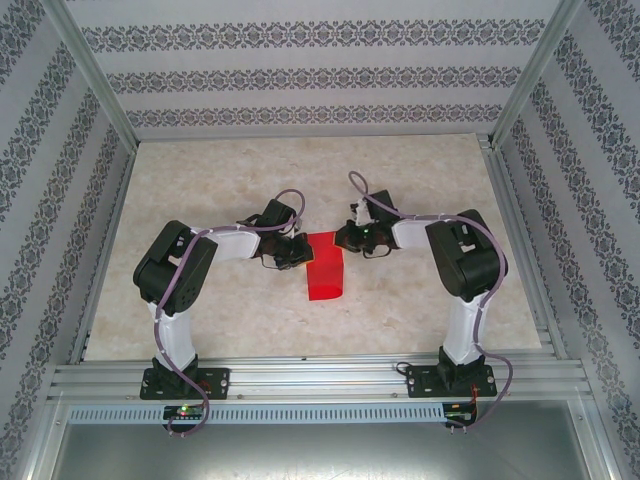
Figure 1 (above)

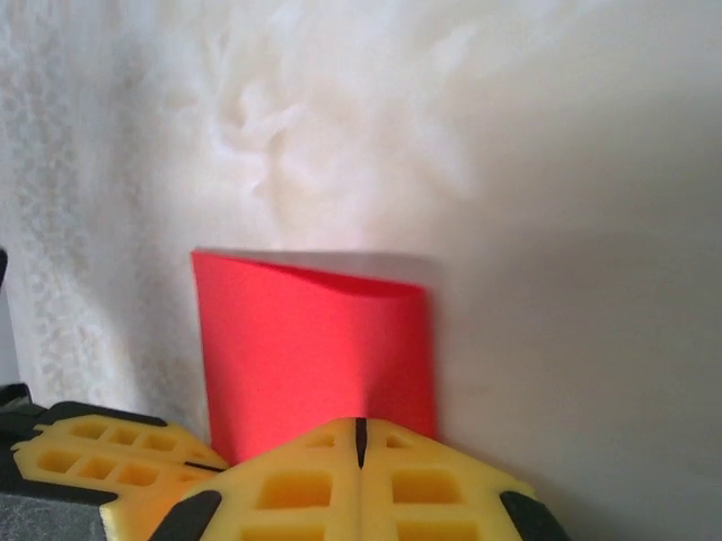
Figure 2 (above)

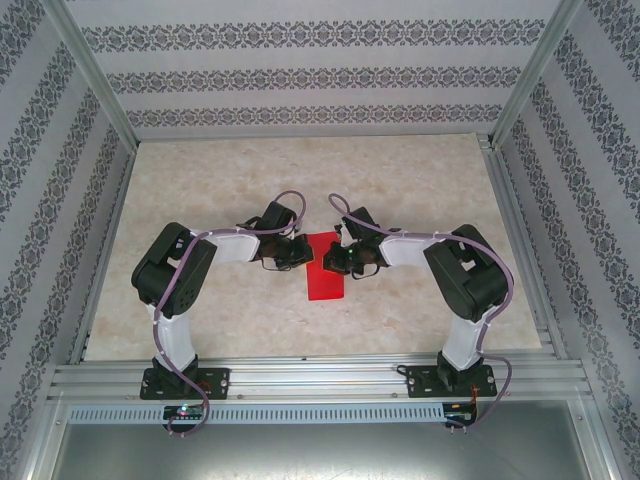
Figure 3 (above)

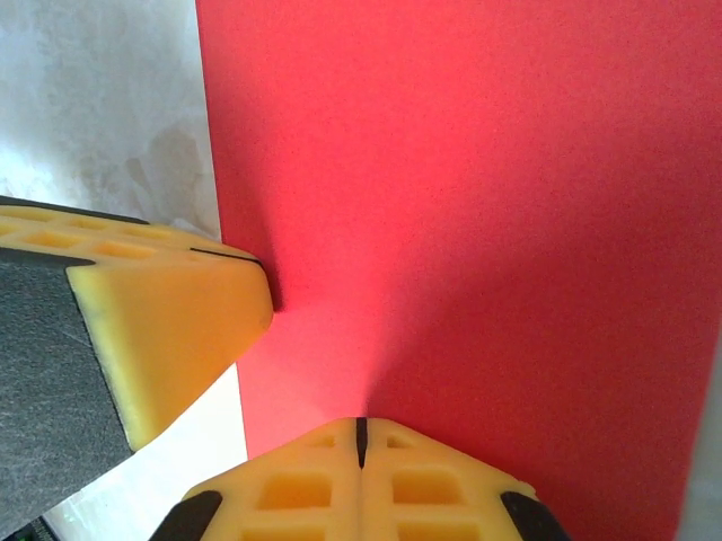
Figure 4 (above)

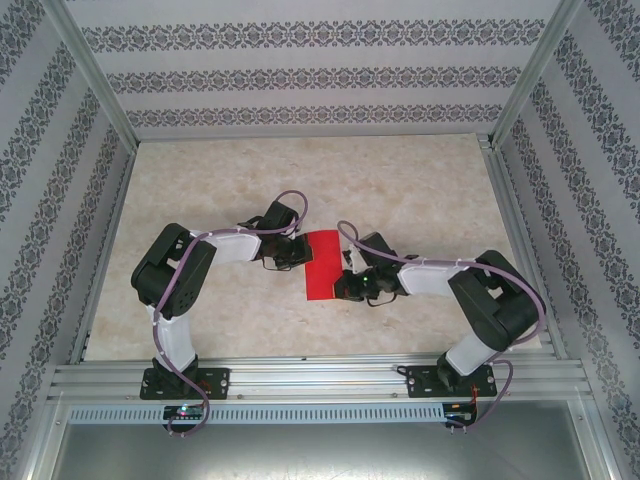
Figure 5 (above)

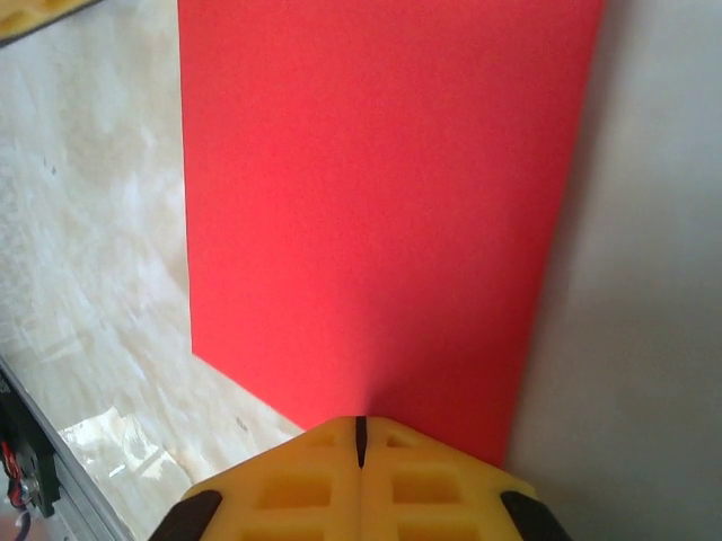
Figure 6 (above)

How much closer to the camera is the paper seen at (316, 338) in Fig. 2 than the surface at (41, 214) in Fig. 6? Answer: 10.4 centimeters
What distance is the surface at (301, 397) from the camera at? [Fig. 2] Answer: 11.1 centimeters
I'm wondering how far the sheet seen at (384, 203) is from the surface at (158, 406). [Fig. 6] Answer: 13.4 centimeters
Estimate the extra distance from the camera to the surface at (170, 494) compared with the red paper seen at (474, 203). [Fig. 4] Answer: 10.8 centimeters
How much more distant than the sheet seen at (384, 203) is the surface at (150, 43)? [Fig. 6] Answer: 3.7 centimeters
